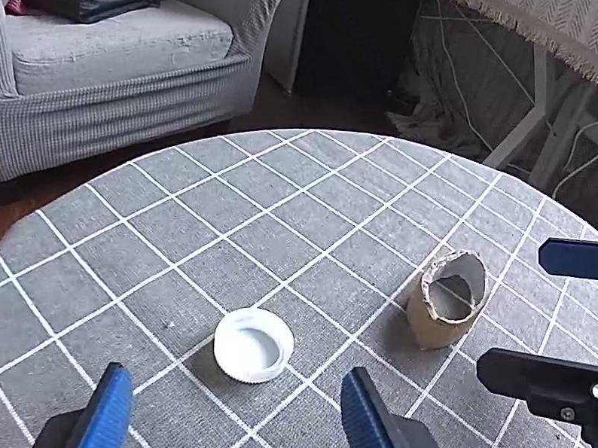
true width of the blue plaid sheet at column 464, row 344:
Not in frame.
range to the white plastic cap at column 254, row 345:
19 centimeters.
